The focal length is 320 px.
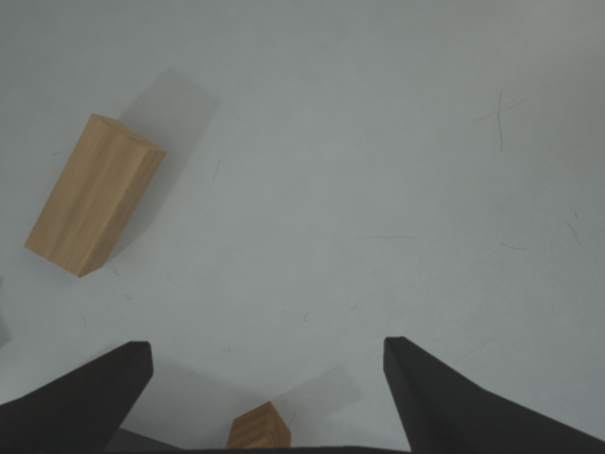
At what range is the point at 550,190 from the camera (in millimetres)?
161

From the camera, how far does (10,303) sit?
17.5cm

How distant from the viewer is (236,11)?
0.15 metres

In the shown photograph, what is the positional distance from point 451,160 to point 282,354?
0.453 feet

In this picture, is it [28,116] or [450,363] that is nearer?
[28,116]

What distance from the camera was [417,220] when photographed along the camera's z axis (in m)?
0.16

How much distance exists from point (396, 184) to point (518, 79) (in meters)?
0.08

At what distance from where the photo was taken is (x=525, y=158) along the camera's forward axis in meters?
0.16

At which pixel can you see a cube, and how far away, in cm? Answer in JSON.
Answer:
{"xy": [259, 430], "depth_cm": 16.6}

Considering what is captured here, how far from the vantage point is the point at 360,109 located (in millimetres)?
155

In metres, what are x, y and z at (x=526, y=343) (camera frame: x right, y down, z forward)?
(0.128, 0.066, 0.176)

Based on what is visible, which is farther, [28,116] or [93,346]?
[93,346]

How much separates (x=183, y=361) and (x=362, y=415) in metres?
0.11

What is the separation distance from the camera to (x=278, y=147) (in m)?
0.16

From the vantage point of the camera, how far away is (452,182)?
0.16 meters

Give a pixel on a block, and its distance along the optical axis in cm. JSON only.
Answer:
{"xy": [94, 196], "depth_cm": 14.5}

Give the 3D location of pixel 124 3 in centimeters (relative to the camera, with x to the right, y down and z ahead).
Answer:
(-8.2, -10.3, 14.8)

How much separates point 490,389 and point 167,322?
7.41 inches
